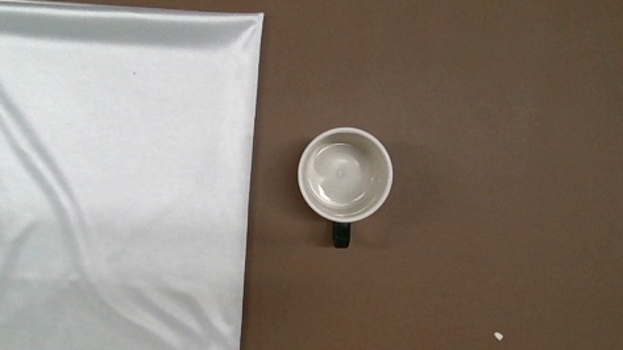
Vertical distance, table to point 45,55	0.0 centimetres
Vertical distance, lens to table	59.2 centimetres
